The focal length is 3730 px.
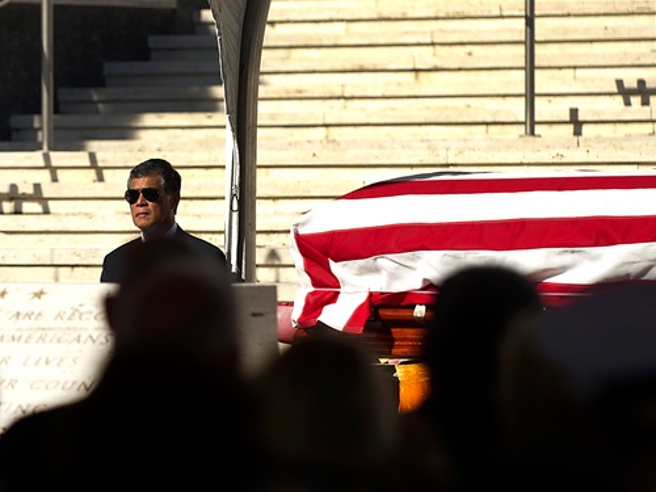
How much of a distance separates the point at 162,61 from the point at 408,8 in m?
1.84

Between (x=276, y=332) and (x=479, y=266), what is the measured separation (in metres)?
3.42

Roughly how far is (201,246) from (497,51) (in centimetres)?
906

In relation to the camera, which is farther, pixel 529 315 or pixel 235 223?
pixel 235 223

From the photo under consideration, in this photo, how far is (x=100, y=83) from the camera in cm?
2343

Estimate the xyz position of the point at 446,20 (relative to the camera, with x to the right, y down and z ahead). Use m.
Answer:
(0.71, -1.35, 22.40)

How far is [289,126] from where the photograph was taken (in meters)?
20.8

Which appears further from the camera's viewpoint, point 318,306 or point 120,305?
point 318,306

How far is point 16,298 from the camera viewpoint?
31.9ft

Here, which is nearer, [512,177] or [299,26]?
[512,177]

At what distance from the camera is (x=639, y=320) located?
4.24 m

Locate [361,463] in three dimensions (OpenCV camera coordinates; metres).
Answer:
(0.04, 0.23, 3.98)

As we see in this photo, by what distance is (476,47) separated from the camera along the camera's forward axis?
21.7m

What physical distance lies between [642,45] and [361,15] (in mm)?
2421

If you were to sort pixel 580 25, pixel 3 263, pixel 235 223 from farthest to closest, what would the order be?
pixel 580 25 → pixel 3 263 → pixel 235 223

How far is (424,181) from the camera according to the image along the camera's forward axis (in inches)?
604

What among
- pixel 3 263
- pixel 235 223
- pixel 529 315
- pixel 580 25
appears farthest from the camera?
pixel 580 25

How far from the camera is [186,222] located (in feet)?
59.8

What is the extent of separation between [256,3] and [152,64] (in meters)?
8.75

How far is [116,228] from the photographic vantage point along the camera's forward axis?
18.3m

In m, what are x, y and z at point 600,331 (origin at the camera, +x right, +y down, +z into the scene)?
(0.31, 0.10, 4.25)

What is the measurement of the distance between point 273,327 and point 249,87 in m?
5.88

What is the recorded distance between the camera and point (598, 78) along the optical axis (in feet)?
67.5
